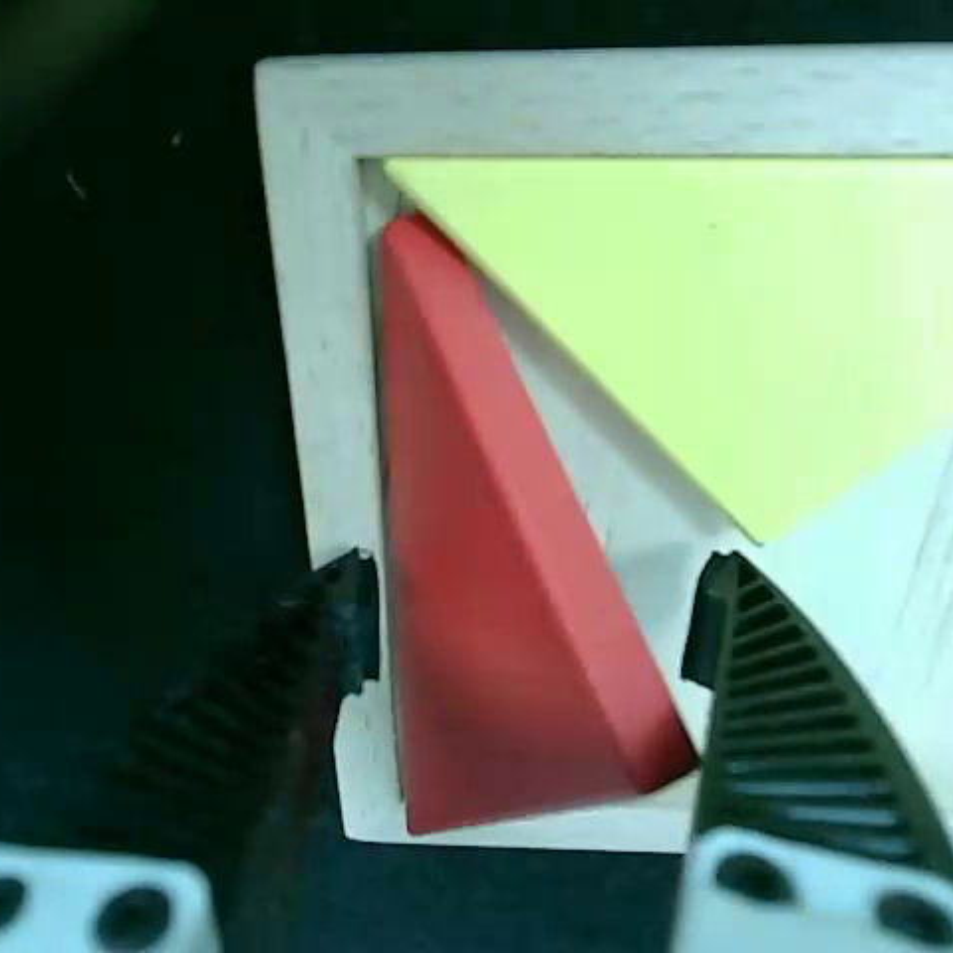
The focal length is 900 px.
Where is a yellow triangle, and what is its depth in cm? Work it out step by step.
Pixel: (745, 298)
Endpoints: (733, 517), (734, 159)
Span in the image = √((734 − 733)² + (517 − 159)²) = 358 px
True span ≈ 4.6 cm
Distance from the camera = focal length × true span / span in the image = 900 × 4.6 / 358 = 11.6 cm
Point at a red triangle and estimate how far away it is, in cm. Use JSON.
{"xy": [477, 598], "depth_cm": 11.7}
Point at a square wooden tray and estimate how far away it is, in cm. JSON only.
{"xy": [606, 96], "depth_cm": 9.9}
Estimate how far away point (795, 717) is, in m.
0.094
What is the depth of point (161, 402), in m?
0.124
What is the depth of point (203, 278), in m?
0.116
